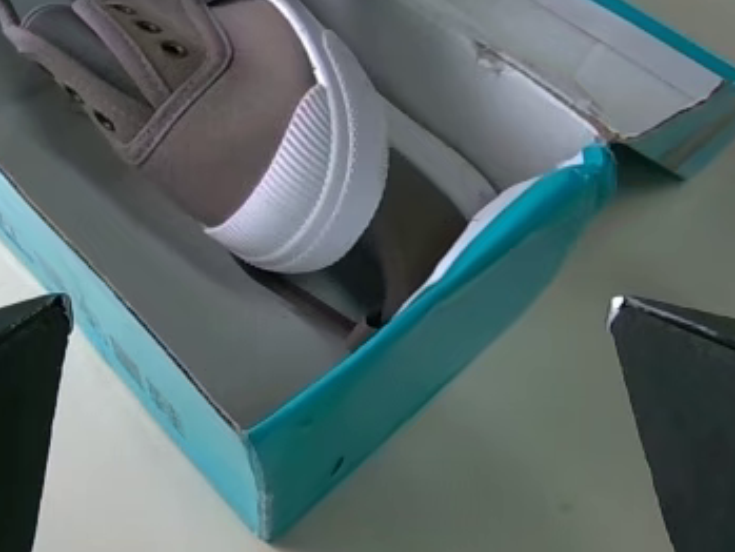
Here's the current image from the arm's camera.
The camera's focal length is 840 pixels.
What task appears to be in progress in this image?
Packing or unpacking shoes

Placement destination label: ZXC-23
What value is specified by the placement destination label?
The placement destination label specifies ZXC-23.

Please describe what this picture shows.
The picture shows a brownish-grey shoe with a white sole in an open, worn teal box on a pale surface, with two dark gripper fingers at the edges of the view.

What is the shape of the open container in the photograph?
The open container is rectangular.

does the spot near <211, 93> exceed 200 millimeters in distance from the camera
Reply YES or NO.
YES.

